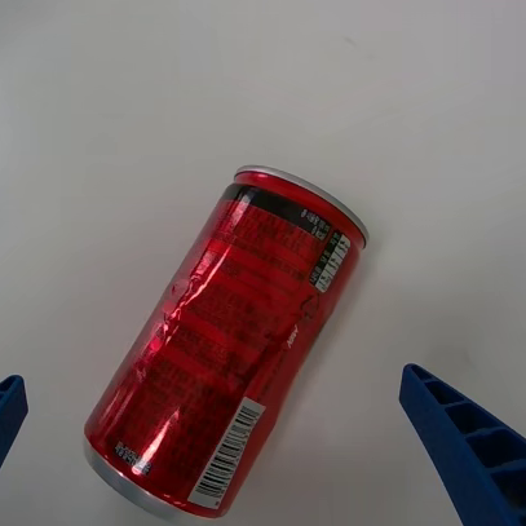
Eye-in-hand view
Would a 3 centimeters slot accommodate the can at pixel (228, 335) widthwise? no
